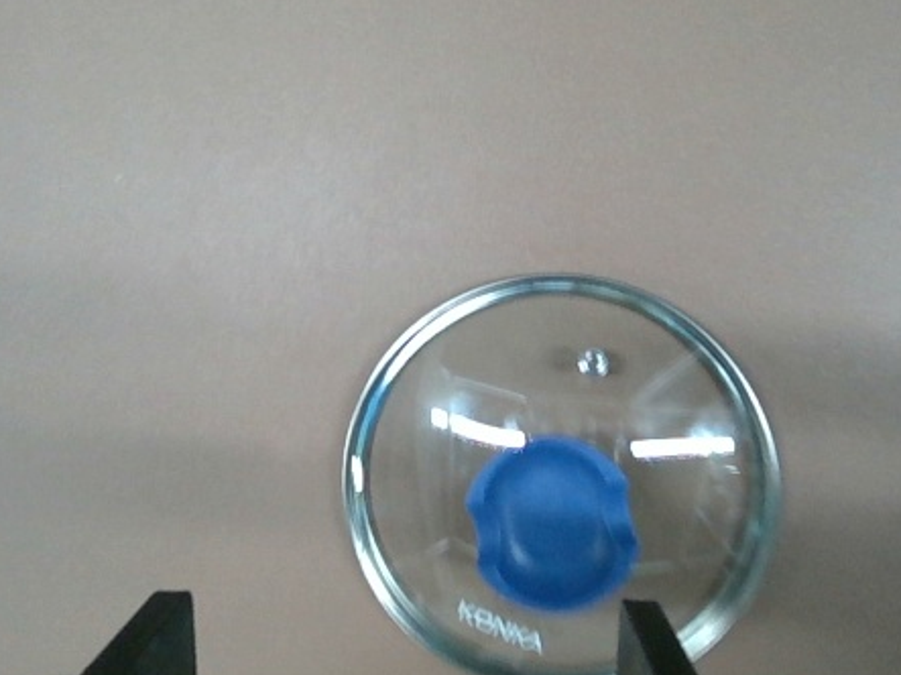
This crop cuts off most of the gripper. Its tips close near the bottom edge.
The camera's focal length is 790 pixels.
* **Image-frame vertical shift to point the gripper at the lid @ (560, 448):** up
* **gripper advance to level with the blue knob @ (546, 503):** 11 cm
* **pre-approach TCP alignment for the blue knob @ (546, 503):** right 4 cm / up 0 cm
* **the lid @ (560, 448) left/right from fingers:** right 5 cm
